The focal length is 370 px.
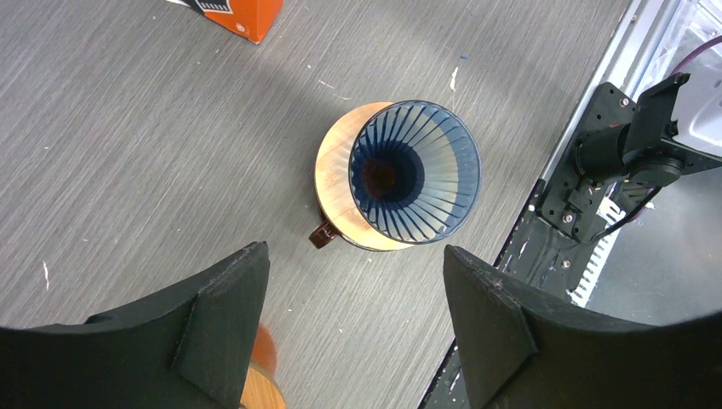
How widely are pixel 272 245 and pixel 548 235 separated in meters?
0.321

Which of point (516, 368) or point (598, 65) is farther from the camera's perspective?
point (598, 65)

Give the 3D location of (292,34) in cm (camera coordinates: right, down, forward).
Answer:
(-7.1, -17.9, 38.2)

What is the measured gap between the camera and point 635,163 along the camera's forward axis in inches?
14.02

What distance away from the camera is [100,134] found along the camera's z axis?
0.336 meters

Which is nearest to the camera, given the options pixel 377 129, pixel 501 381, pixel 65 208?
pixel 501 381

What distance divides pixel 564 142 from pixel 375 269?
28.4 cm

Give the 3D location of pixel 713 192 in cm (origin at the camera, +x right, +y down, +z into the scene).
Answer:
(48.4, -2.0, 49.9)

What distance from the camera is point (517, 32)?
0.446 m

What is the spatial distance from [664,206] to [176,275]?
0.593 m

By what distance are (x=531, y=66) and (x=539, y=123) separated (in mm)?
71

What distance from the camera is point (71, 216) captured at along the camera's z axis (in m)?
0.326

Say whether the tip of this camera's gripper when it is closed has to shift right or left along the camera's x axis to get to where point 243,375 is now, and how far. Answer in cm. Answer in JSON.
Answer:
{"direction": "left", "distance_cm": 3.6}

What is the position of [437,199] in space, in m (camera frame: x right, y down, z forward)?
(0.058, -0.005, 0.280)

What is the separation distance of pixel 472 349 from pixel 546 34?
473 millimetres

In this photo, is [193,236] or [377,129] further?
[193,236]

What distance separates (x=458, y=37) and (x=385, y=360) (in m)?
0.372

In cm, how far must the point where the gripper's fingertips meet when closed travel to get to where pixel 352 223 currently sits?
13.9

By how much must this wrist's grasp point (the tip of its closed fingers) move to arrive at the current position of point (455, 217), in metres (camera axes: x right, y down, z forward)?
(0.069, -0.010, 0.109)

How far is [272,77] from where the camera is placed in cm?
37.4

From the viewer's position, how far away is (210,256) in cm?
35.2

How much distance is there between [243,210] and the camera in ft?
1.185

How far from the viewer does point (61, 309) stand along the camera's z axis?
32.1 cm

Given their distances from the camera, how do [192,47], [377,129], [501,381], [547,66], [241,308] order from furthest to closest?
[547,66], [192,47], [377,129], [241,308], [501,381]

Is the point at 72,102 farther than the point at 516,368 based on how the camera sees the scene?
Yes

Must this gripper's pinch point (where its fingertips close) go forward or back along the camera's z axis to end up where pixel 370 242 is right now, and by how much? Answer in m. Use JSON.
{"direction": "forward", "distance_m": 0.141}

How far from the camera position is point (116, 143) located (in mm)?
338
